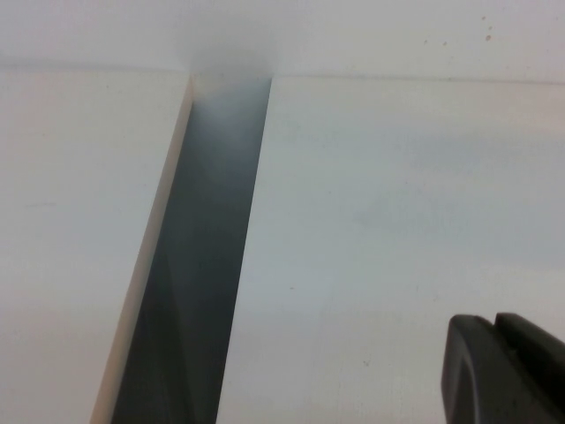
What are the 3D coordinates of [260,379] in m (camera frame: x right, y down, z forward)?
(-0.012, 0.102, 0.341)

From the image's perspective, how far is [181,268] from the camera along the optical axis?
78.8 cm

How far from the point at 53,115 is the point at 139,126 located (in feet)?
0.32

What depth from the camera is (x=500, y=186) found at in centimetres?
47.4

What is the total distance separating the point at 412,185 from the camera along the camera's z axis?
0.47 metres

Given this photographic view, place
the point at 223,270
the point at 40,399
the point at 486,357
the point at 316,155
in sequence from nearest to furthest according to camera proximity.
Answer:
the point at 486,357 < the point at 40,399 < the point at 316,155 < the point at 223,270

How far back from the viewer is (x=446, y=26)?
558mm

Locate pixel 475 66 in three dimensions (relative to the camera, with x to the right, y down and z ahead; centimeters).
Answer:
(21.5, -16.7, 59.0)

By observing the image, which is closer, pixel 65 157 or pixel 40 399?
pixel 40 399

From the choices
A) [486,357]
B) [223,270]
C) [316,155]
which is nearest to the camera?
[486,357]

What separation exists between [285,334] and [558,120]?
392 millimetres

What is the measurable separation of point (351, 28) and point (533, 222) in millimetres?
270

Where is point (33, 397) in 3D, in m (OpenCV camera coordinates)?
(-0.151, 0.110, 0.330)

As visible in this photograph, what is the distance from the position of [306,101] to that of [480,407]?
0.53 metres

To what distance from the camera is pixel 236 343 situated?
36.1 centimetres

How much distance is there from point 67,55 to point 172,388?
0.41 metres

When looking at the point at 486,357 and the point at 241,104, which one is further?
the point at 241,104

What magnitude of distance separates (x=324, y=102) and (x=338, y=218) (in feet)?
0.62

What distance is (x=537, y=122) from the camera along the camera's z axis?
0.56m

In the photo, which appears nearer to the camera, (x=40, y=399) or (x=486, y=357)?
(x=486, y=357)

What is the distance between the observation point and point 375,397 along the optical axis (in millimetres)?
334

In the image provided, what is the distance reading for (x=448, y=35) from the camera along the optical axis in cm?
56.5

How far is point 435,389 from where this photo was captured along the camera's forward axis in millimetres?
339
